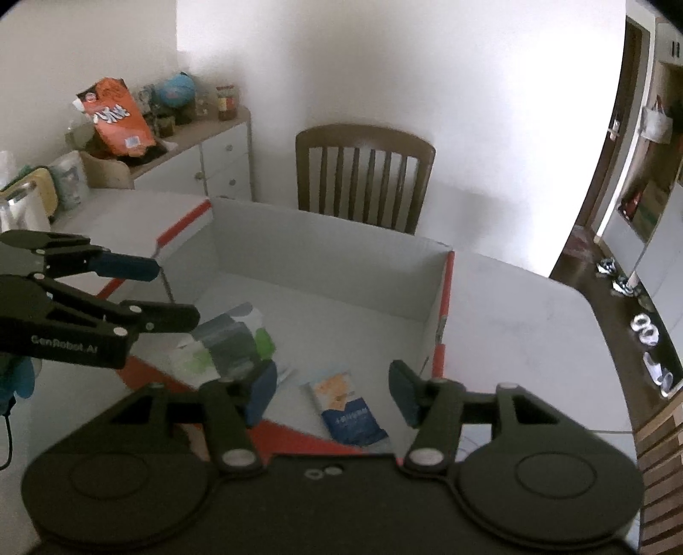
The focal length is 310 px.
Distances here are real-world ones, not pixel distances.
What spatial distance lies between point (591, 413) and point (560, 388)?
57 mm

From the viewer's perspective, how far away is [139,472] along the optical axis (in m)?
0.045

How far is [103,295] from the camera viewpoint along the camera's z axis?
0.222 meters

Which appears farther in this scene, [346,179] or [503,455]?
[346,179]

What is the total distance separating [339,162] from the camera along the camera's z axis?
101.9 centimetres

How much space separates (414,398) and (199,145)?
3.206 feet

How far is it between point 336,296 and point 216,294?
14.9 cm

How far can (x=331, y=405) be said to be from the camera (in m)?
0.265

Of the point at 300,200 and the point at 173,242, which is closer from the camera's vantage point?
the point at 173,242

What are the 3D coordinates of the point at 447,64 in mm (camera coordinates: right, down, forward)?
(347, -704, 755)

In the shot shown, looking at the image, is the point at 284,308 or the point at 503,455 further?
the point at 284,308

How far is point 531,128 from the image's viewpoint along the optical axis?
78.8 cm

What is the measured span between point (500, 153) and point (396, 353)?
907mm

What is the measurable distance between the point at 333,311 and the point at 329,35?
3.133 ft

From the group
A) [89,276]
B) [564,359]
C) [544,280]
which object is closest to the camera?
[564,359]

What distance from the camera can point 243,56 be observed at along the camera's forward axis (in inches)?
35.06

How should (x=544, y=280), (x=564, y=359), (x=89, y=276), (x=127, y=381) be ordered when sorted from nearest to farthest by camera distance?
(x=127, y=381)
(x=564, y=359)
(x=89, y=276)
(x=544, y=280)

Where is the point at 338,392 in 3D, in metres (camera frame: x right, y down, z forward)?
(0.003, 0.090, 0.275)

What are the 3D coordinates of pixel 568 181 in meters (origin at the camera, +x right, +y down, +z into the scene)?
(0.818, -0.384, 0.842)

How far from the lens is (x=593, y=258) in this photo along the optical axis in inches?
74.25

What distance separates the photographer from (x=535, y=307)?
1.287 ft

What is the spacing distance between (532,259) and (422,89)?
770 mm

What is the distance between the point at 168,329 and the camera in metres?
0.166
